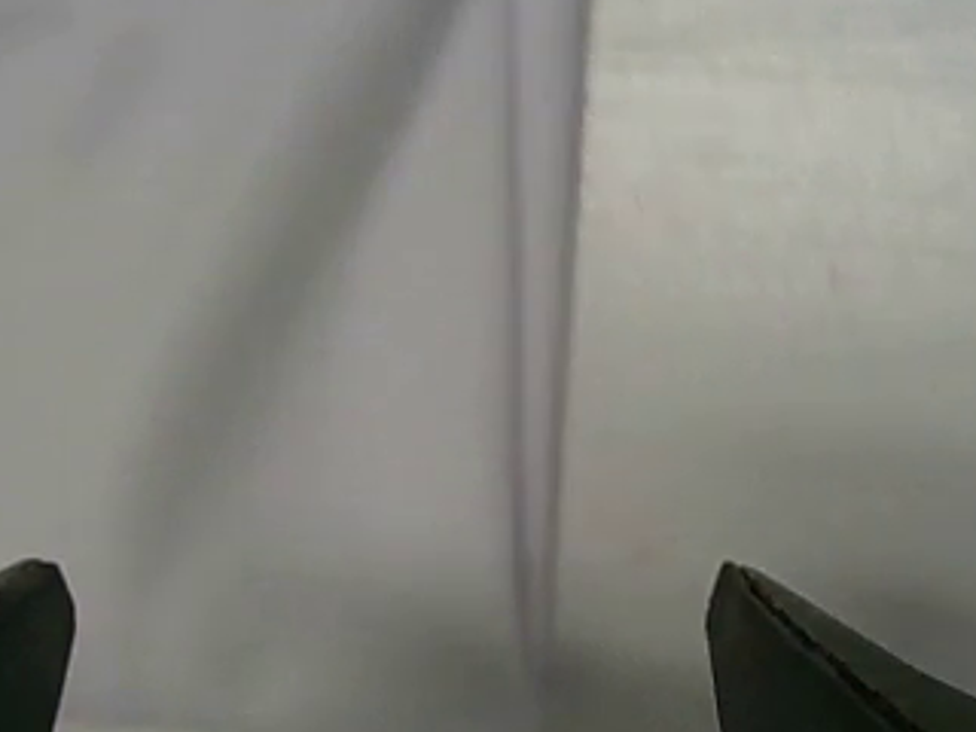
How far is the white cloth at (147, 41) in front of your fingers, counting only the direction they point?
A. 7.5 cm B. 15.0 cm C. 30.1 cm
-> B
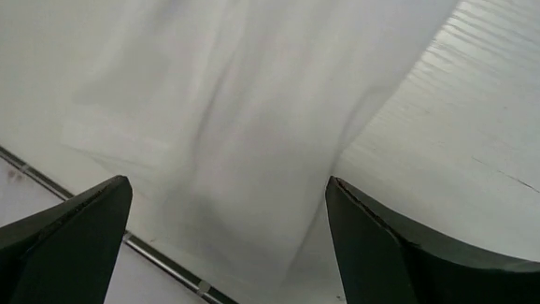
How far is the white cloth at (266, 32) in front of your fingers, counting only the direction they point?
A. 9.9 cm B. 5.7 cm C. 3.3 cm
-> A
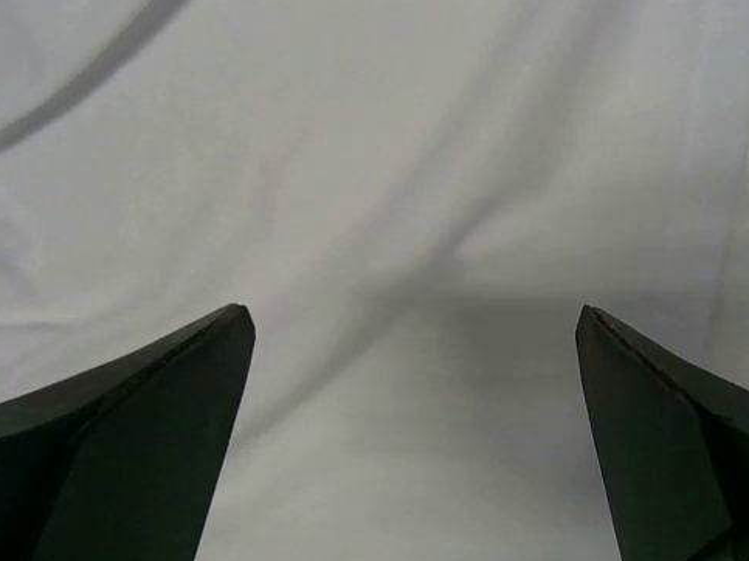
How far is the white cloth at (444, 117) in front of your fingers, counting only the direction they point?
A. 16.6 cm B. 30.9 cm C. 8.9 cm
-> C
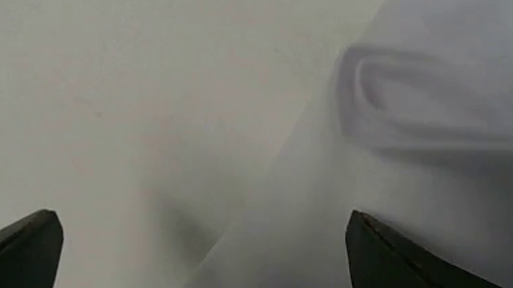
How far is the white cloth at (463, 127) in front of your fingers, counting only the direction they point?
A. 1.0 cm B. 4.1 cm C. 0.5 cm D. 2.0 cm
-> D
